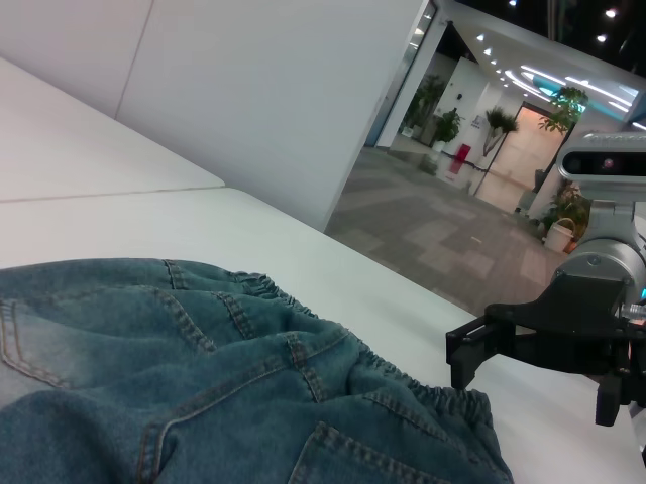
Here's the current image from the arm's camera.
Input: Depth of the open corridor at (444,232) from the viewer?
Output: The depth is 4.02 meters.
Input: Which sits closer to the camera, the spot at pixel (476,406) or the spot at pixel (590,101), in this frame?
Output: The spot at pixel (476,406), I think.
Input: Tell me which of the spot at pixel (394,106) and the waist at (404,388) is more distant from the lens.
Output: The spot at pixel (394,106), by depth.
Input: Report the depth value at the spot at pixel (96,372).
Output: Its depth is about 0.34 meters.
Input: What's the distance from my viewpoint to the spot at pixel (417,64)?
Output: Looks like 5.52 meters.
